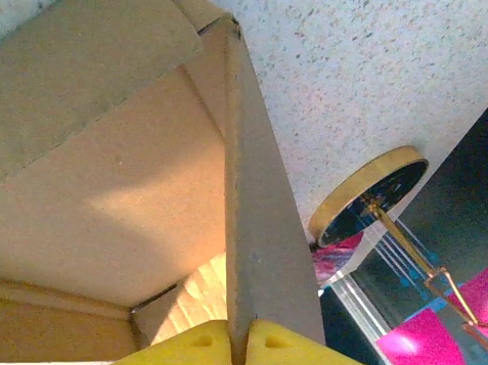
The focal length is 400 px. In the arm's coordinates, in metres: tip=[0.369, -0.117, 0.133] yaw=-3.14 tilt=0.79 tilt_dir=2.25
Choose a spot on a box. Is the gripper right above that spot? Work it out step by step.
Box: at (98, 155)
Spot straight below the gripper: (63, 45)
Gap right in the picture ≈ -0.007 m (measured parallel to the ground, though from here the point appears right of the landing spot)
Gap up in the picture ≈ -0.059 m
Picture right, in the arm's axes = (cos(yaw), sin(yaw)) = (cos(-3.14), sin(-3.14)) = (-1.000, -0.002)
Picture up, in the arm's axes = (-sin(yaw), cos(yaw)) = (0.002, -1.000)
Move = gap right × picture right + gap up × picture up = -0.007 × (-1.000, -0.002) + (-0.059) × (0.002, -1.000) = (0.007, 0.059) m
Target = tip + move = (0.369, -0.117) + (0.007, 0.059) = (0.376, -0.058) m
Distance to move = √(0.007² + 0.059²) = 0.059 m
Lined up (within 0.02 m)? 0.059 ≥ 0.02, so no
